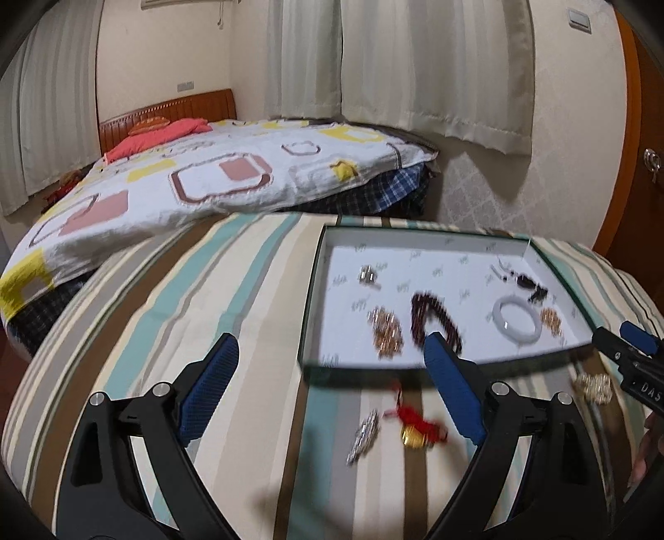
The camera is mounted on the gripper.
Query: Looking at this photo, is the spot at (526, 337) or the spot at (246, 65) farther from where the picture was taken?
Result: The spot at (246, 65).
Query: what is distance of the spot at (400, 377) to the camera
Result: 0.174 m.
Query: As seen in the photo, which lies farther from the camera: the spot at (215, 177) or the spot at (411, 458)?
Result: The spot at (215, 177).
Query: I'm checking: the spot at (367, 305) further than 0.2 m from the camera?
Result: Yes.
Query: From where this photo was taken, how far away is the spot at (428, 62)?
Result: 0.641 m.
